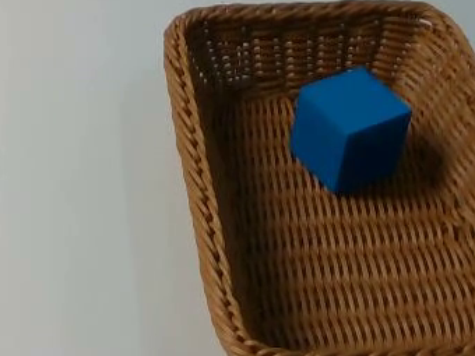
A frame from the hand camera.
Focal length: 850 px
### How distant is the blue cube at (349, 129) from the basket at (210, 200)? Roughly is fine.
Approximately 4 inches.

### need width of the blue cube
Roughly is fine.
Approximately 3 inches.

